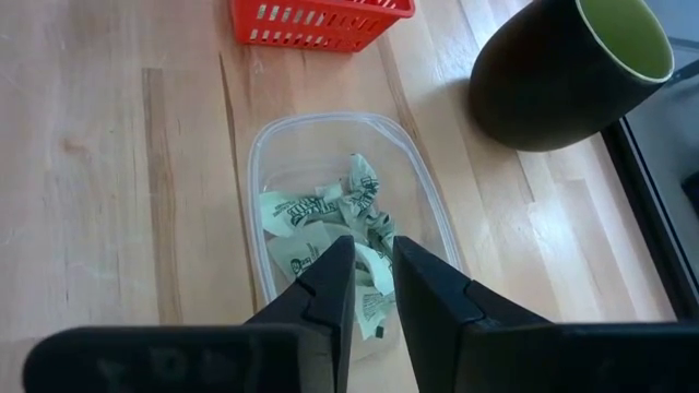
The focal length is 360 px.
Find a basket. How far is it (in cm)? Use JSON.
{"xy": [323, 25], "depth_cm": 21.9}
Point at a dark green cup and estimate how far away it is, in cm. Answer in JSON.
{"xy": [576, 60], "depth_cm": 20.5}
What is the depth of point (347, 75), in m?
0.256
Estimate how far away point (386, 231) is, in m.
0.205
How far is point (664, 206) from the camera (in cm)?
32.9
